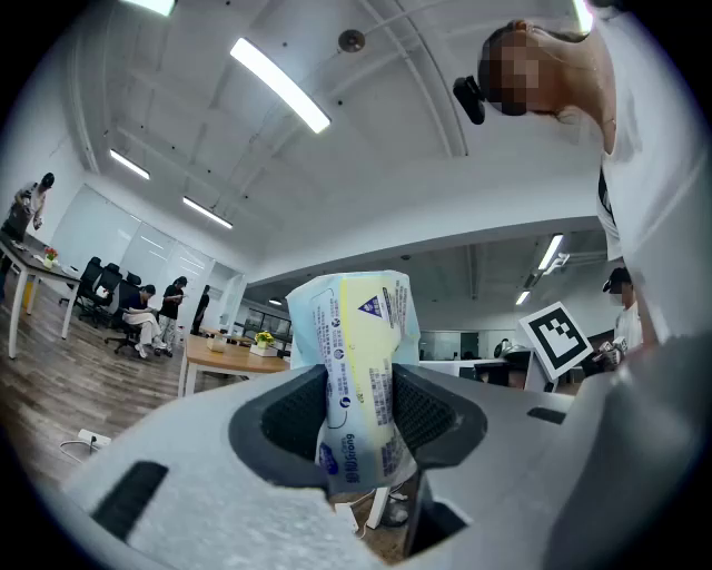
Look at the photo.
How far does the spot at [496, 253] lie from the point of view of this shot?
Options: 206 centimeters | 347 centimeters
347 centimeters
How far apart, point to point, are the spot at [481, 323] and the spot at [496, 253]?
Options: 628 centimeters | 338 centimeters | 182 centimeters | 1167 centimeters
338 centimeters
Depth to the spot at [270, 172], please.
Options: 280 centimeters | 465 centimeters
280 centimeters
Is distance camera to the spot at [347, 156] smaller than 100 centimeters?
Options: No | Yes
No
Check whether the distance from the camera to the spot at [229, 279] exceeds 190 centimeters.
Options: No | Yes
Yes
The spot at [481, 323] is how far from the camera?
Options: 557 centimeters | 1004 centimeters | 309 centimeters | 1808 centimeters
557 centimeters
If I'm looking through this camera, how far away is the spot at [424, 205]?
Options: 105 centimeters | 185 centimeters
185 centimeters
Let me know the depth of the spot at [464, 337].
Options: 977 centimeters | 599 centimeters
599 centimeters
